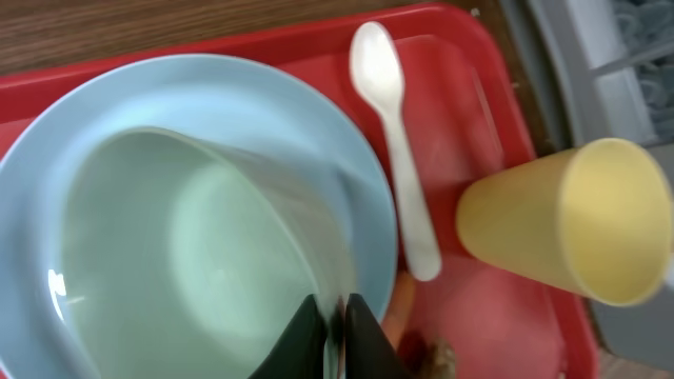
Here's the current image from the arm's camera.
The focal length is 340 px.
Query: What's the depth of point [154, 81] in this frame? Report lengths in inches.
Result: 6.4 inches
Query: what depth is point [569, 43] at
Report lengths in inches.
Result: 8.3 inches
Query: Estimate the camera's range to point [54, 292]. Report lengths in inches.
Result: 6.0 inches
Query: Could you check if point [199, 341] is closer to the camera than 3 inches?
Result: no
Query: What's the camera depth reading for point [605, 72]? Report lengths in inches.
Result: 7.9 inches
